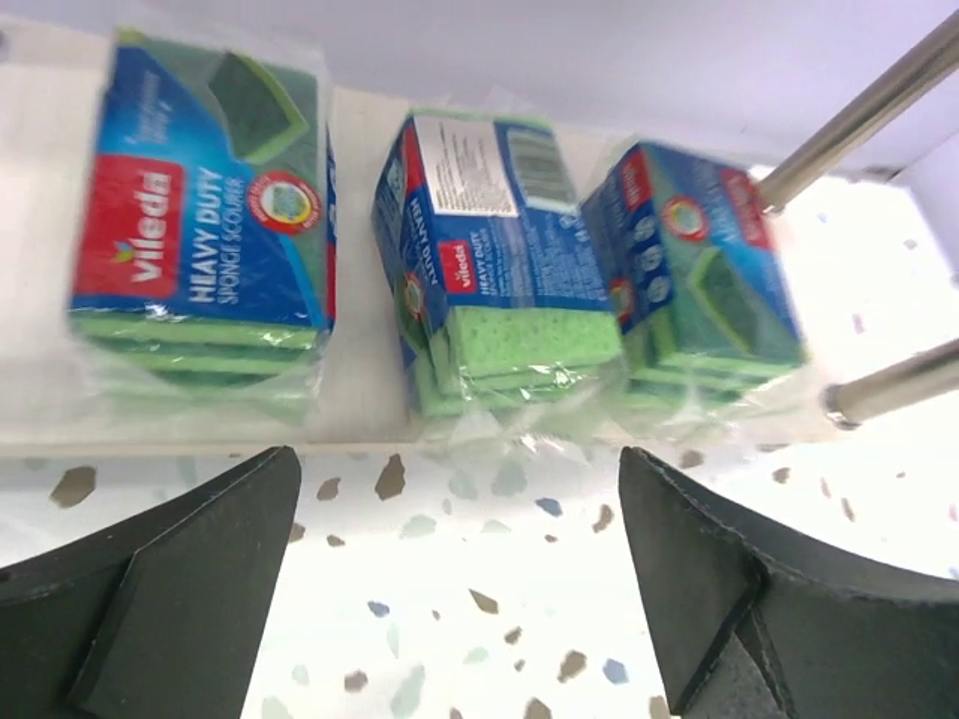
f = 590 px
A curtain drawn sideways across the camera's view hides the sponge pack near (504, 318) sooner than the Vileda sponge-scourer pack near (204, 291). Was it drawn from the right or left?
Answer: right
Would a robot be mistaken if it reported that the Vileda sponge-scourer pack near (204, 291) appears right of the sponge pack near (504, 318) in the camera image?
Answer: yes
